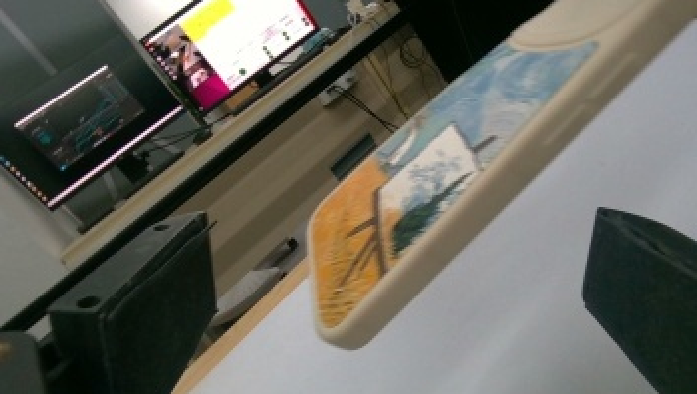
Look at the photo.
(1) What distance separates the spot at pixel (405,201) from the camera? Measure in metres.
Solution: 0.14 metres.
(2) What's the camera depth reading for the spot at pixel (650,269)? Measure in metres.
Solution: 0.08 metres.
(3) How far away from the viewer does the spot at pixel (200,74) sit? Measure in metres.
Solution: 1.71 metres.
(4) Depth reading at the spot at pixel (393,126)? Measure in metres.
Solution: 1.68 metres.
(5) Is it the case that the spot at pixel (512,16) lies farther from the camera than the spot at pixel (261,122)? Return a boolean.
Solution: True
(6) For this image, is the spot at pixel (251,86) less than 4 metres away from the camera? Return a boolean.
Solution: True
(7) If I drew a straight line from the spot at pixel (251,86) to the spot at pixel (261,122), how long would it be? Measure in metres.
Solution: 0.77 metres.
